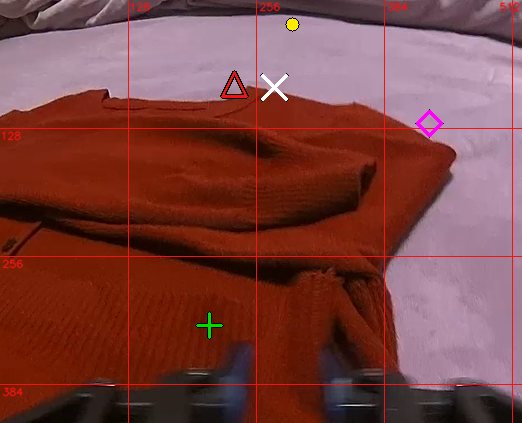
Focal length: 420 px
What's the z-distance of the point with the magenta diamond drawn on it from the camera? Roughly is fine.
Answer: 13 in.
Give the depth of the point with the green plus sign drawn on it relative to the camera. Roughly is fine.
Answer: 6 in.
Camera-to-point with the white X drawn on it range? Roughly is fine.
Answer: 16 in.
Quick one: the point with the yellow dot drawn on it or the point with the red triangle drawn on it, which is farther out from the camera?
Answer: The point with the yellow dot drawn on it.
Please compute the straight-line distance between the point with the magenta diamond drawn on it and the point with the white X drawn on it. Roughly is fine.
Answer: 6 in.
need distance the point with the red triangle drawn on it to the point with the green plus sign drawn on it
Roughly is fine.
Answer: 13 in.
